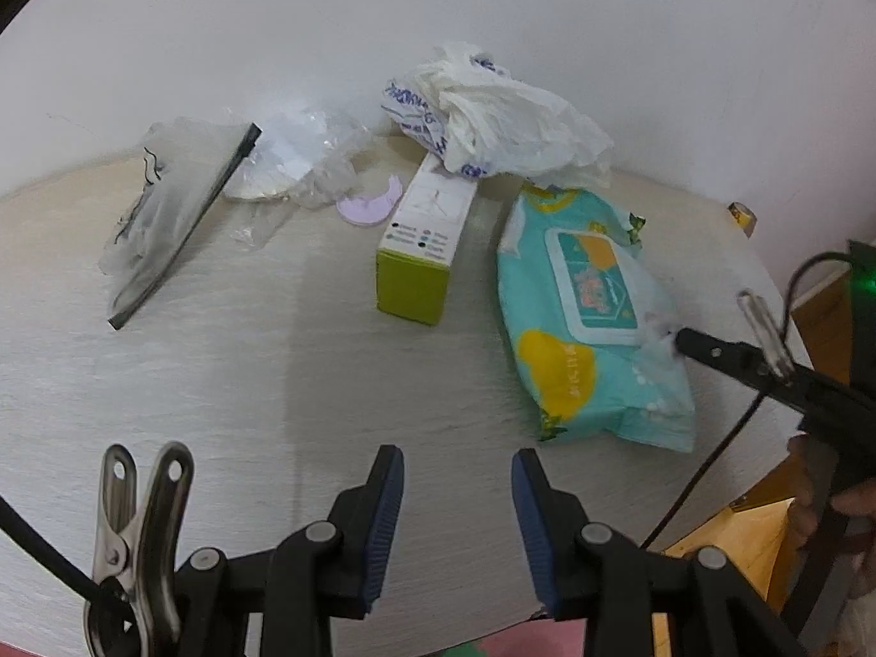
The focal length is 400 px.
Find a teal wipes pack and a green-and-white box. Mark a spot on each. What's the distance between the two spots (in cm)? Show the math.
Teal wipes pack: at (593, 326), depth ≈ 22.1 cm
Green-and-white box: at (422, 234), depth ≈ 19.6 cm
Difference across the image ≈ 10.6 cm
Depth difference = 22.1 − 19.6 = 2.5 cm
Total distance = √(difference across the image² + depth difference²) = √(10.6² + 2.5²) = 10.9 cm
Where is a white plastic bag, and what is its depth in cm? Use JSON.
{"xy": [543, 150], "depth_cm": 23.3}
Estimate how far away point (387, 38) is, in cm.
23.9
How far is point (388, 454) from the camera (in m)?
0.107
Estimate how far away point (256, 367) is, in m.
0.181
